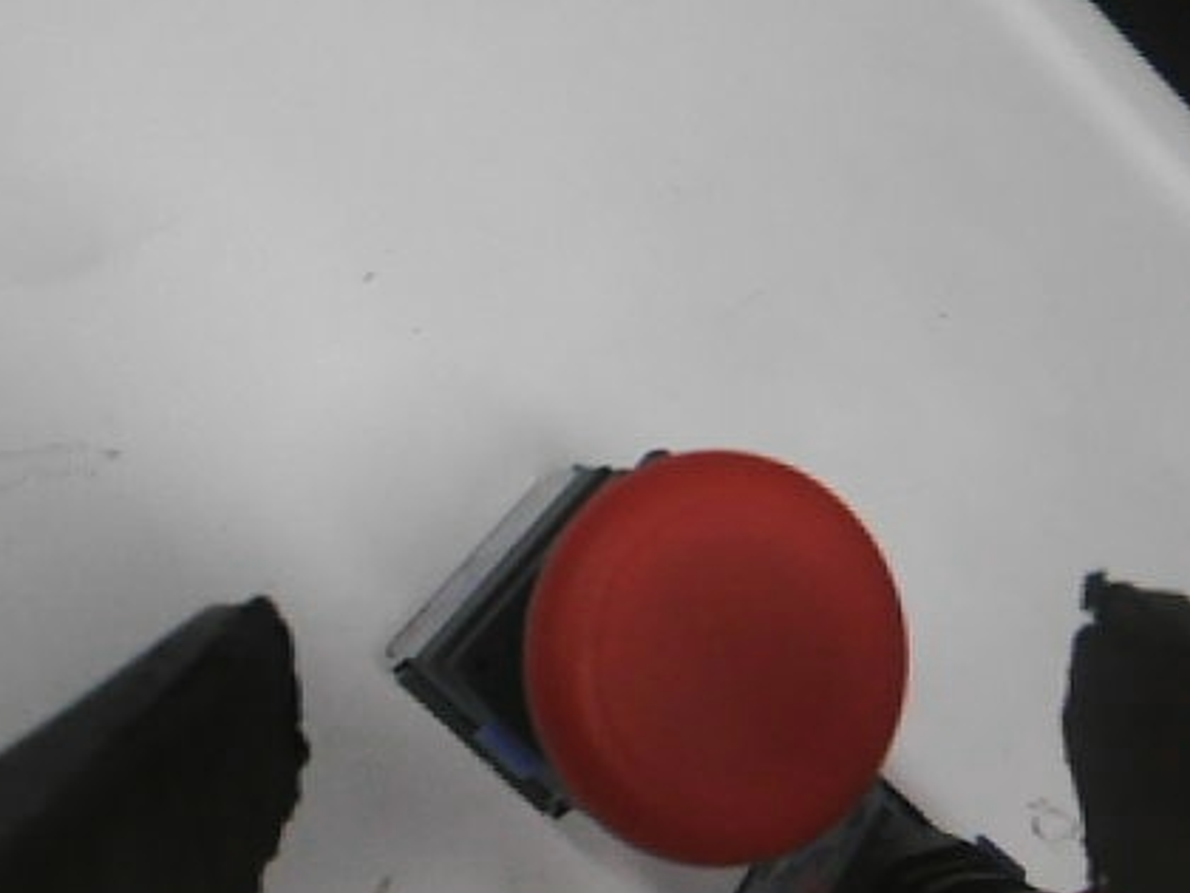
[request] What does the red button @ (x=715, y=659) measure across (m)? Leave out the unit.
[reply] 0.038
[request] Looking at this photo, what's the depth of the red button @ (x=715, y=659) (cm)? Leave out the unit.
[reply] 13.1
